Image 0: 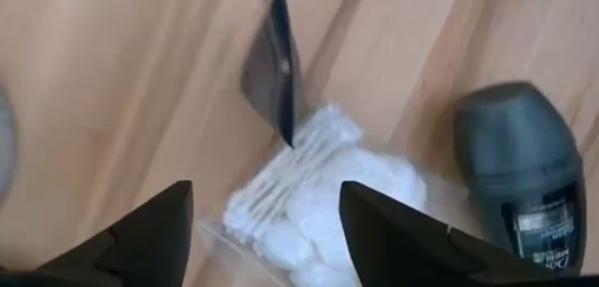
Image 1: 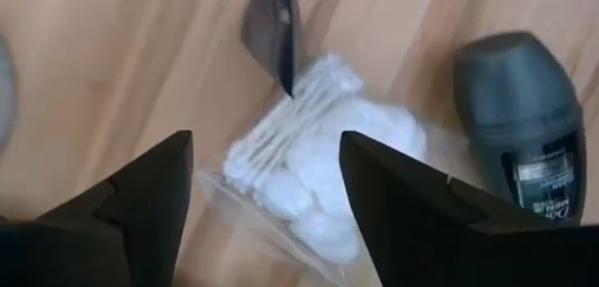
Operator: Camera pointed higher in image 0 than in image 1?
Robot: Yes.
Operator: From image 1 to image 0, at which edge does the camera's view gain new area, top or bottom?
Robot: Top.
